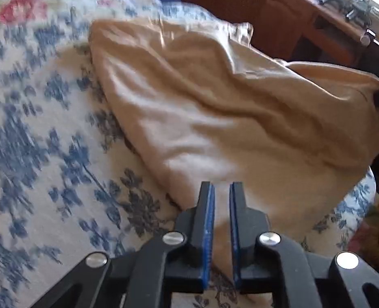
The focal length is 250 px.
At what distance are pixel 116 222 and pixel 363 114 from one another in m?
0.251

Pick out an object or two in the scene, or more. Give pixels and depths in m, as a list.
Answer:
- beige garment [227,108]: 0.247 m

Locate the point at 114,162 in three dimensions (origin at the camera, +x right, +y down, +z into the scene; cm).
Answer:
(-6.5, 0.8, 20.9)

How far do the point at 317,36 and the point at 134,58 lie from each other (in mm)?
1167

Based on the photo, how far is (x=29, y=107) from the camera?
217 millimetres

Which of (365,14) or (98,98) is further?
(365,14)

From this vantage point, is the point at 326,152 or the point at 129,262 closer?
the point at 129,262

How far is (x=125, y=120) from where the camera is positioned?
226 millimetres

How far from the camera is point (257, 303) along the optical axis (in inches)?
6.42

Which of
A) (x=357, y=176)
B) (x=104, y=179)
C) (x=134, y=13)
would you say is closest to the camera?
(x=104, y=179)

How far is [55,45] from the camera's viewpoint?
0.279m

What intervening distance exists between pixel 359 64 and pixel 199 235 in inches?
29.51

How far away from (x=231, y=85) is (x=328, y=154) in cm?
12.8

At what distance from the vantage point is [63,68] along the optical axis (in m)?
0.259

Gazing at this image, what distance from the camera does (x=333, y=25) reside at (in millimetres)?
1037

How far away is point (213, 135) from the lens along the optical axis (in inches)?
9.04

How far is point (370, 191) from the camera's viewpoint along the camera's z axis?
0.858 feet

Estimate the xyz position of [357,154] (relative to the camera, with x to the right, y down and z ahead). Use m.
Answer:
(0.175, 0.005, 0.220)
